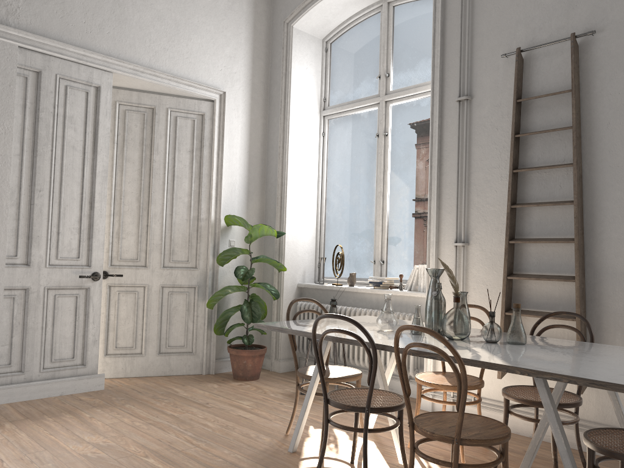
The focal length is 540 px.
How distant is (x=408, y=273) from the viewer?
5230 mm

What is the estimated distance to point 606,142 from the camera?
3.56m

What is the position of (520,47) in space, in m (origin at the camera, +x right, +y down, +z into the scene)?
(1.52, -1.39, 3.94)

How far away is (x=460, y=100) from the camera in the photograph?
4300 millimetres

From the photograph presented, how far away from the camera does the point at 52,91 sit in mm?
4497

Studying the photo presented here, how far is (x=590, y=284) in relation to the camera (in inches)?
141

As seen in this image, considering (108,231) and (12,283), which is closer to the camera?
(12,283)

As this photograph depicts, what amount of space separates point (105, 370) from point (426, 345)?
12.5 feet

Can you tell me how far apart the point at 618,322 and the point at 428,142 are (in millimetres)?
2392

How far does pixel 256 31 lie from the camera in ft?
19.6

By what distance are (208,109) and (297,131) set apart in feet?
3.20

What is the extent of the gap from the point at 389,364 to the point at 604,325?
1.41 metres

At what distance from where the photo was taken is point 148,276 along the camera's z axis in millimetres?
5319

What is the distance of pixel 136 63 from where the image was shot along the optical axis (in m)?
5.00

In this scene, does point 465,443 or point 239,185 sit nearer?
point 465,443

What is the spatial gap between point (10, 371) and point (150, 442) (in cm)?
163

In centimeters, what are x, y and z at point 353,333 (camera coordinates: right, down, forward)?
(21, 48, 271)

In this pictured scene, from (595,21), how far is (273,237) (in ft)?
11.7

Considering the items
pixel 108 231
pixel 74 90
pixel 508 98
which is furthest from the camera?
pixel 108 231

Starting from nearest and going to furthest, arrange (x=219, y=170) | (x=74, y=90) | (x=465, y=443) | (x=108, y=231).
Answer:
(x=465, y=443) < (x=74, y=90) < (x=108, y=231) < (x=219, y=170)

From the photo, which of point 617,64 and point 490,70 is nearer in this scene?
point 617,64

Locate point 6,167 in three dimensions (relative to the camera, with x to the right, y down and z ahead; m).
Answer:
(-2.39, -0.55, 4.23)

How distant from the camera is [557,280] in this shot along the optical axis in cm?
363
